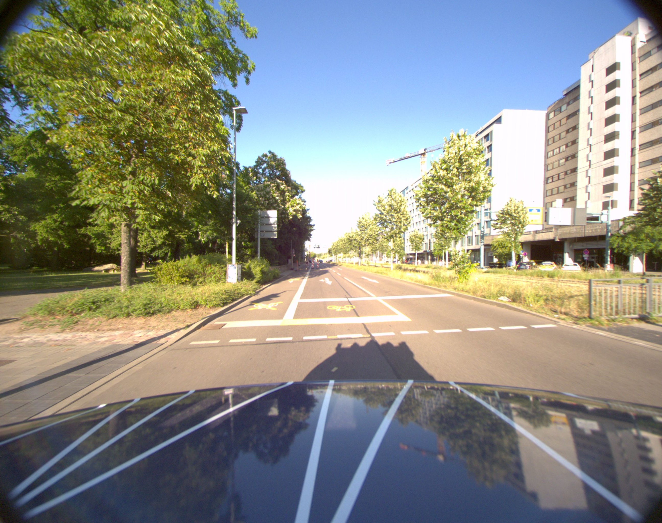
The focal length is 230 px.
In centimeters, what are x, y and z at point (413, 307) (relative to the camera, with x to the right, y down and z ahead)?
(274, 145, 781)

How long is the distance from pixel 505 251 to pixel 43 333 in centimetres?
4961

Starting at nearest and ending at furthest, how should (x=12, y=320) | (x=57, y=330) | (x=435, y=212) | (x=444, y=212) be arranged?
(x=57, y=330) < (x=12, y=320) < (x=444, y=212) < (x=435, y=212)

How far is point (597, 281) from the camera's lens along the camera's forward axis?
1402 centimetres

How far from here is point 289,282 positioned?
671 inches

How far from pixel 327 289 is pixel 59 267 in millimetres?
42574

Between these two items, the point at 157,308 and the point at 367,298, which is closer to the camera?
the point at 157,308

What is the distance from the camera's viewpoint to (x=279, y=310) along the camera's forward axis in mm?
7664

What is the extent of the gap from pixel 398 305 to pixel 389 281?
25.8 ft

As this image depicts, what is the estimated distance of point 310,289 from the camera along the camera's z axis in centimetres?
1295

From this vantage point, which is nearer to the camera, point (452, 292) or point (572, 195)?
point (452, 292)

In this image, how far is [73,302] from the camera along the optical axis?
20.7ft

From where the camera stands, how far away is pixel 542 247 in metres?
51.3

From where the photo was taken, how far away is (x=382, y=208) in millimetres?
20509

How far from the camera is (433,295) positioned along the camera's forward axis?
32.2 feet

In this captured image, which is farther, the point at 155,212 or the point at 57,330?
the point at 155,212

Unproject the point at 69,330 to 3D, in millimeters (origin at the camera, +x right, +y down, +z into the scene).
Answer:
(-6022, 1529, 5335)

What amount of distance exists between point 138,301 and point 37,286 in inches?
572

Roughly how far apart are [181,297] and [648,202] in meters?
23.6

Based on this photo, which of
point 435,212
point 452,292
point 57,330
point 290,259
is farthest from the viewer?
point 290,259

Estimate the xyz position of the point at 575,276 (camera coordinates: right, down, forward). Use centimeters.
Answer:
(1610, 85, 1541)

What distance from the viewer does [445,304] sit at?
8.03 meters

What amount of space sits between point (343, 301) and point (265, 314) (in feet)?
10.7
